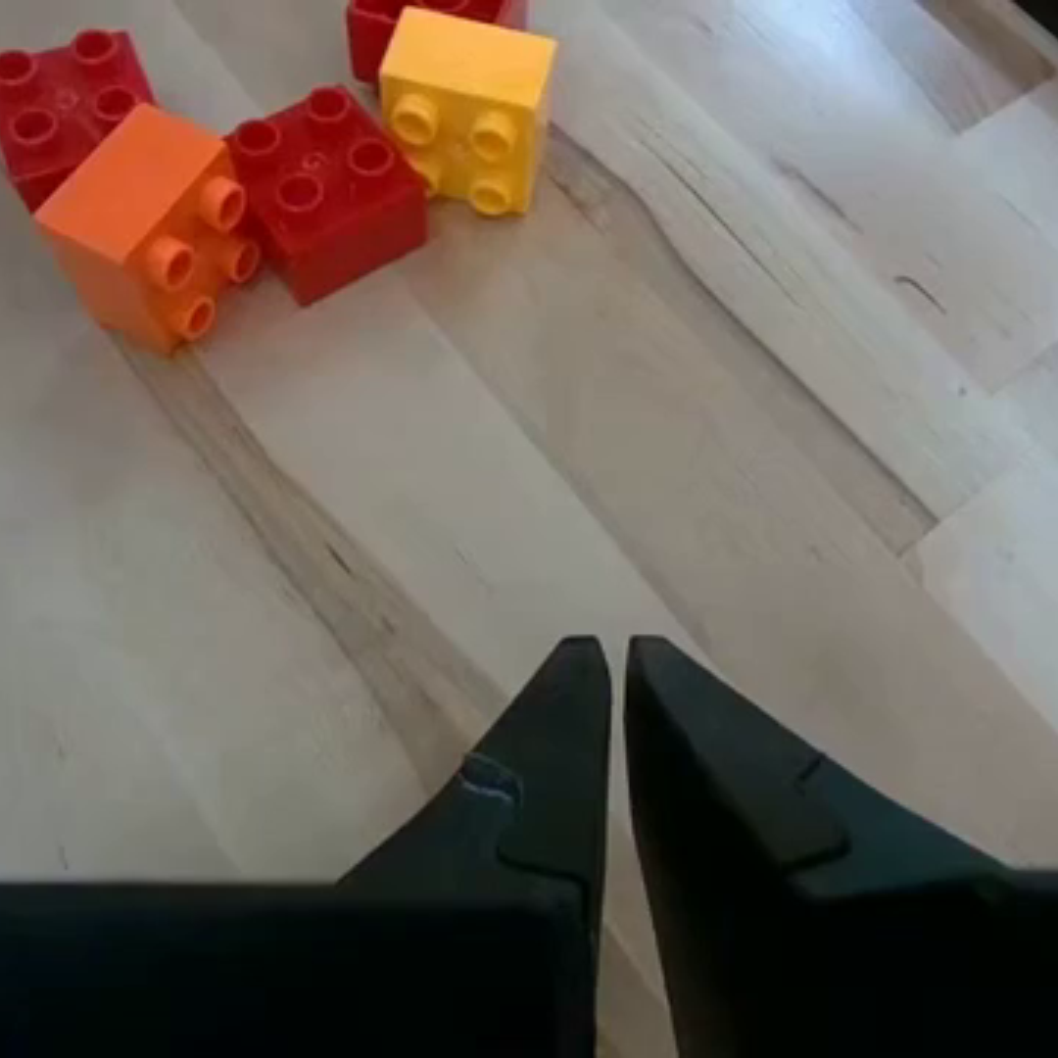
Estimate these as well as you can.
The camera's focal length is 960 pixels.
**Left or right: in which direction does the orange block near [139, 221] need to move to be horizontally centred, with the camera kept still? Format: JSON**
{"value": "right"}

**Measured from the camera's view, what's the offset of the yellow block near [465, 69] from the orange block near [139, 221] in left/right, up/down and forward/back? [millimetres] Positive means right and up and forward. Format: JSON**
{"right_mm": 56, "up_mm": 36, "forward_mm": 19}

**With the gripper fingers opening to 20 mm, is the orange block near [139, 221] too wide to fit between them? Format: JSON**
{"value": true}

